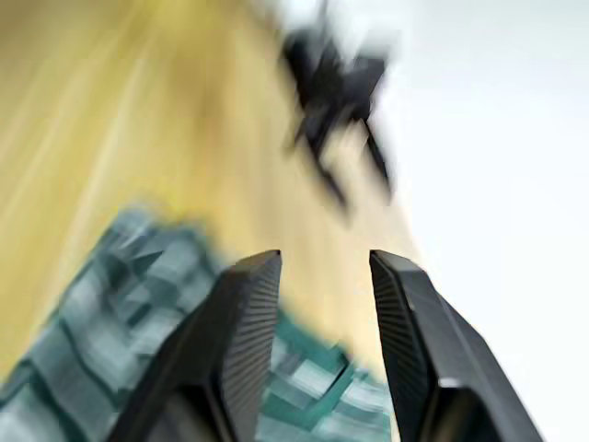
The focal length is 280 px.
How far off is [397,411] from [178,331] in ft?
0.18

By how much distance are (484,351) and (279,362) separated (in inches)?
9.55

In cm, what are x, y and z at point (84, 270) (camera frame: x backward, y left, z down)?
(-19.2, 14.7, 2.3)

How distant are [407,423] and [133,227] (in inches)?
8.86

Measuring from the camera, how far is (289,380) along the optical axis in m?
0.27

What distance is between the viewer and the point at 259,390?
0.240 feet

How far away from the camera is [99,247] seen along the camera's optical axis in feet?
0.66

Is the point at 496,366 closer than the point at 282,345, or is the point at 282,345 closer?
the point at 496,366

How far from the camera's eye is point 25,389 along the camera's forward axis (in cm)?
15.6

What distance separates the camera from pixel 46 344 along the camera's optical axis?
16.9 centimetres

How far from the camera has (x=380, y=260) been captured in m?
0.09

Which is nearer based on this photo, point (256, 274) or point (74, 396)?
point (256, 274)

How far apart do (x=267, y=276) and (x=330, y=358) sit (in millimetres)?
282

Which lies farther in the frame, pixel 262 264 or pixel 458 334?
pixel 262 264

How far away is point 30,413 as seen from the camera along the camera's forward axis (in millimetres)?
154

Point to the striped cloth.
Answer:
[101, 340]

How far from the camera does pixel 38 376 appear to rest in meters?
0.16

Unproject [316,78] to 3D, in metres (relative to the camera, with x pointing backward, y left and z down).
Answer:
(-0.233, -0.015, -0.132)
